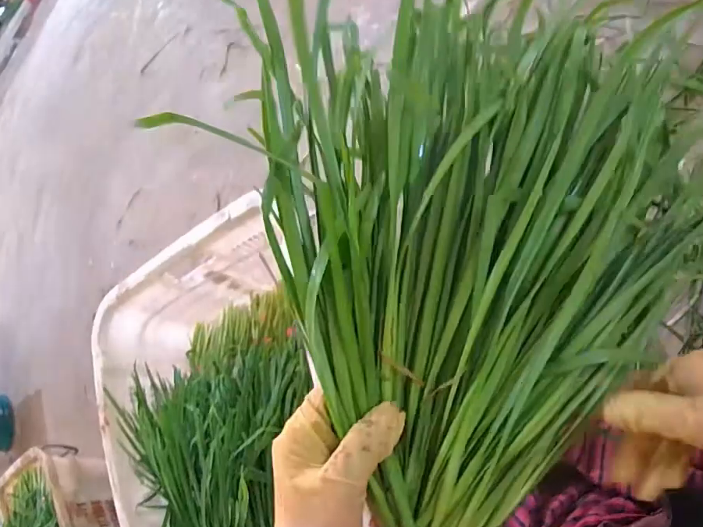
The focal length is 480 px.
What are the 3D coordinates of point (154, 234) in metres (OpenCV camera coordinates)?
(-0.581, -0.091, 1.325)

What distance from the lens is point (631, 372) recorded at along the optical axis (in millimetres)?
260

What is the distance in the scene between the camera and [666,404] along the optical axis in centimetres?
20.9

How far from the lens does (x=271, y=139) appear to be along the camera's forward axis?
262 millimetres

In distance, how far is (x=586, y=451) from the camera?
0.371 m

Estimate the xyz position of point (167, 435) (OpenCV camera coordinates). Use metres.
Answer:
(-0.326, 0.281, 0.743)

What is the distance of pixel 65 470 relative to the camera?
84.0 cm

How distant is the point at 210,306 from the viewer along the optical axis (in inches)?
35.05

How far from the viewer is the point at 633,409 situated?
0.216m

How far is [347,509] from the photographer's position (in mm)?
229

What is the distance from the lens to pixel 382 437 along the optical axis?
24.0 cm

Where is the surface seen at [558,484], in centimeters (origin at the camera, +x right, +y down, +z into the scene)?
(18.2, 20.1, 37.2)
